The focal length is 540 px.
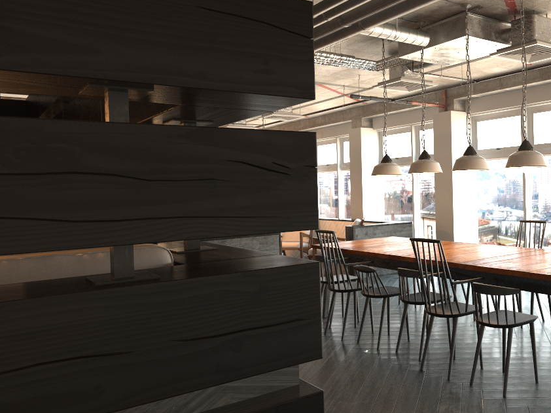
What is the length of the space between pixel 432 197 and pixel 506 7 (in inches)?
217

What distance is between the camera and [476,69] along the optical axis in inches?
289

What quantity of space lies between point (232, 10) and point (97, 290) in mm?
775

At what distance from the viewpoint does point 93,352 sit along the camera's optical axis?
1.43m

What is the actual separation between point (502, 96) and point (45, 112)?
19.9ft

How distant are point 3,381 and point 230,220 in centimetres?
57

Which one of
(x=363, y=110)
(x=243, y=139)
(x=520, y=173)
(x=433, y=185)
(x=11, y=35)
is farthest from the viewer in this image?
(x=363, y=110)

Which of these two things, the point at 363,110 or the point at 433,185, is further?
the point at 363,110

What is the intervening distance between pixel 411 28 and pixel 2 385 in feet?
15.4

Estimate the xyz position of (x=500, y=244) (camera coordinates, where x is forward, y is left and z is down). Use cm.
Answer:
(837, -360, 64)

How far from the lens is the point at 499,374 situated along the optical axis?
3.77m

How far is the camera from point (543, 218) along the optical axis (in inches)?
296

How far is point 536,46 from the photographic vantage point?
4612 mm

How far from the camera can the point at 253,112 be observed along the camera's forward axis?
77.0 inches

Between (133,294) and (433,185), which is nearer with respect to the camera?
(133,294)

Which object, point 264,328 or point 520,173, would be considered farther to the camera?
point 520,173

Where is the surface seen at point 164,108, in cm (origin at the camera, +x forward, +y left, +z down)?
(197, 34, -32)

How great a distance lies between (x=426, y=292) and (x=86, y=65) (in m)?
3.27

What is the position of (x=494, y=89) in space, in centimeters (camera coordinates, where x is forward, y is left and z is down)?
(780, -326, -180)

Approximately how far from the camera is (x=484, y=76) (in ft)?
25.7

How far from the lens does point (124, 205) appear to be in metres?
1.45

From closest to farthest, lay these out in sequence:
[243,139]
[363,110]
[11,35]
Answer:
[11,35], [243,139], [363,110]

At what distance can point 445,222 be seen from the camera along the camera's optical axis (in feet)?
28.9
